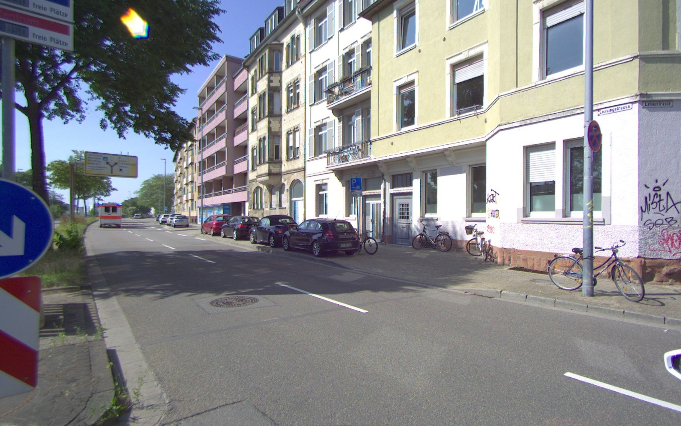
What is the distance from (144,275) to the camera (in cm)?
878

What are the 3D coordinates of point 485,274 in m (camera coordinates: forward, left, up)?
(9.20, -3.75, -1.48)

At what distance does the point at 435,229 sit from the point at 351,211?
21.4 ft

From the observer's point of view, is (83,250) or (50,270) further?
(83,250)

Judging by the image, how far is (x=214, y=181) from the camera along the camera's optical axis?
145ft

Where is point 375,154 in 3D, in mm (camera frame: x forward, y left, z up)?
(16867, -1563, 2840)

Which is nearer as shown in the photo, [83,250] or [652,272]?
[652,272]

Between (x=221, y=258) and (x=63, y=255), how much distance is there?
14.6 ft

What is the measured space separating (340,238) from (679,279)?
30.2 ft

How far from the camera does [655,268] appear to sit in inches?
319

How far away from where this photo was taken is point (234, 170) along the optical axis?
3613cm

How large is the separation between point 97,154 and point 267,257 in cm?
3127

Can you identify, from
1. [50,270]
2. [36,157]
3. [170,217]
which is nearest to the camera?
[50,270]

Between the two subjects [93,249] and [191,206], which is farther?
[191,206]

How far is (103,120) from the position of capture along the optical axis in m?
14.3

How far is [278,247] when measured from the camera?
51.4ft

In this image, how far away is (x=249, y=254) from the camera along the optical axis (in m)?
13.8

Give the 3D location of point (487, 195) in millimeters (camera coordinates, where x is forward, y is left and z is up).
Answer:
(11862, -4913, 667)

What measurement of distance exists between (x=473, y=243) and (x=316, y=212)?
12.3m

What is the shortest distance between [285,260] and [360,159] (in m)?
7.68

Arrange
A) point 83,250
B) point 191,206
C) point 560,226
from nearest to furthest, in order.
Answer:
point 560,226 < point 83,250 < point 191,206

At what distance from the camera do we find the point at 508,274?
902cm

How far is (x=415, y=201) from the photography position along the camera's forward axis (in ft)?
52.3
